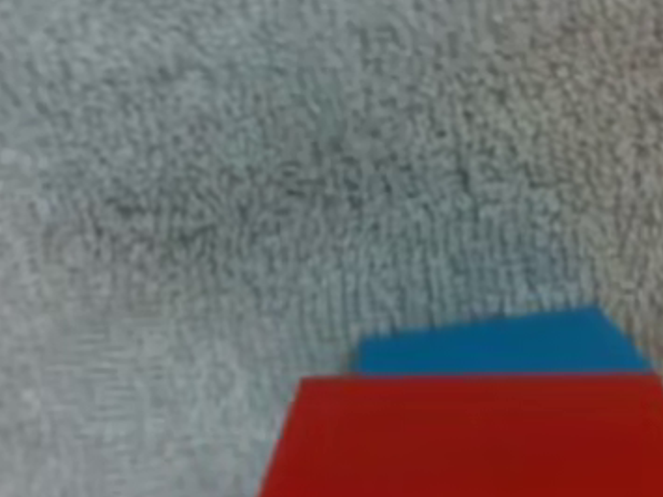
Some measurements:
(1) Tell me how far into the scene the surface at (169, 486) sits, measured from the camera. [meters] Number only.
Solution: 0.185
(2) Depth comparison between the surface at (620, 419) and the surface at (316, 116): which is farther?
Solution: surface at (316, 116)
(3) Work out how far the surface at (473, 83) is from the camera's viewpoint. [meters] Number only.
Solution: 0.170
